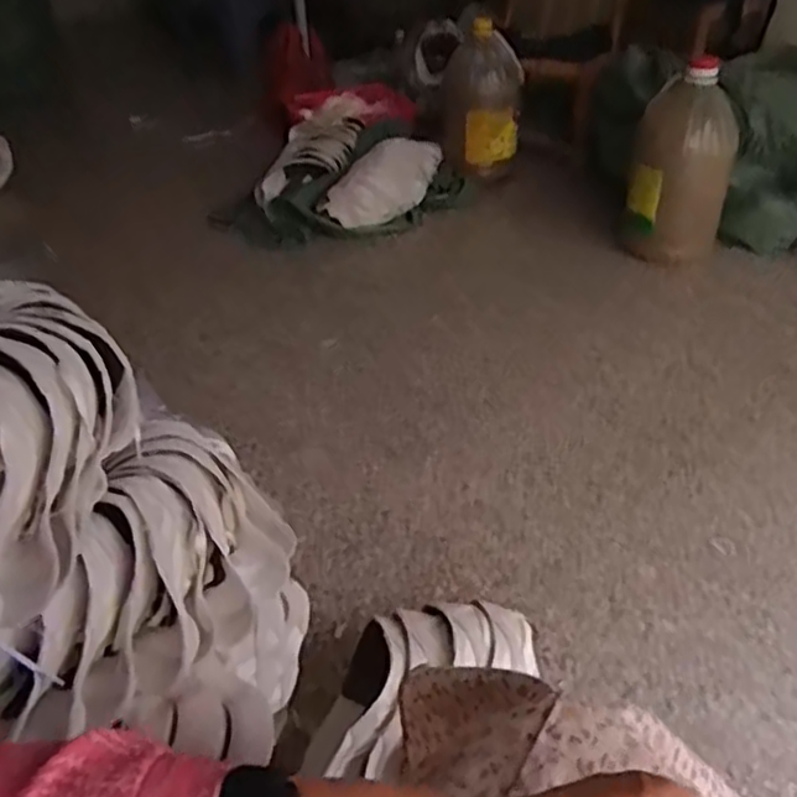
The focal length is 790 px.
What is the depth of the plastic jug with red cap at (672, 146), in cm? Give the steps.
Edges: (708, 55), (656, 263)
Physical span ≈ 42.5 cm
Span in pixels = √((708 - 656)² + (263 - 55)²) = 214 px
Distance = focal length · physical span / span in pixels = 790 · 42.5 / 214 = 156.9 cm
